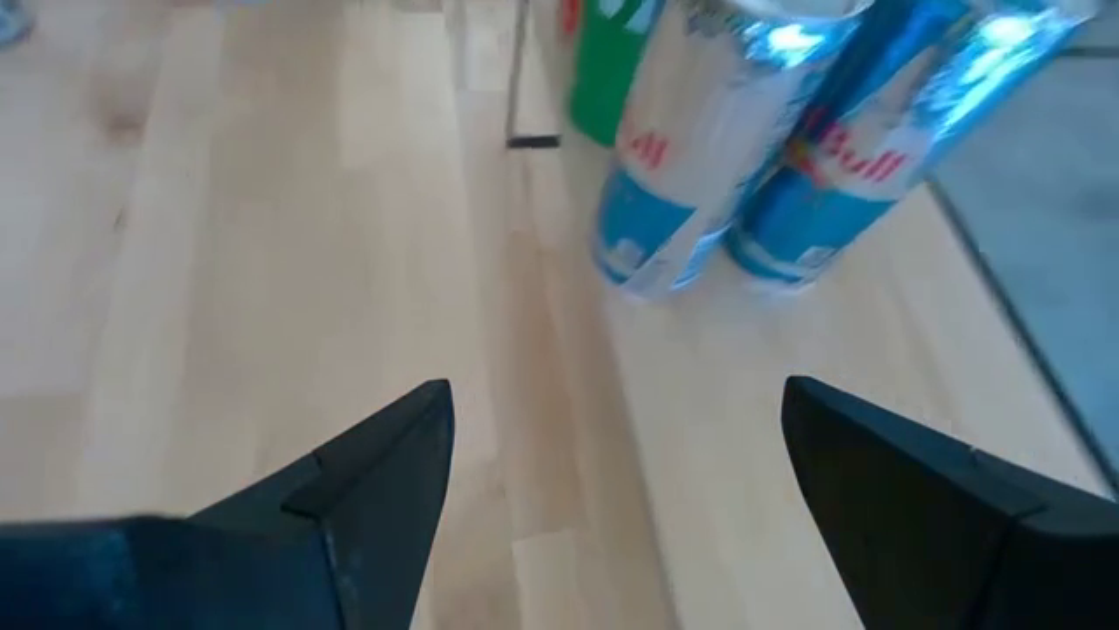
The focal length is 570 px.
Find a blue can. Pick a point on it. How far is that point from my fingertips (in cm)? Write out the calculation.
Where the fingertips would meet: pixel (614, 410), depth ≈ 10.9 cm
Blue can: pixel (740, 53), depth ≈ 14.5 cm
Ahead = object depth - fingertip depth = 14.5 - 10.9 = 3.6 cm
Right of the fingertips ≈ 3.6 cm
Down from the fingertips ≈ -8.5 cm
Straight-line distance = √(ahead² + right² + down²) = √(3.6² + 3.6² + (-8.5)²) = 9.9 cm
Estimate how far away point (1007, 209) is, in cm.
168.3
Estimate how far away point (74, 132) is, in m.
0.413
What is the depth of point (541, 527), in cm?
33.4
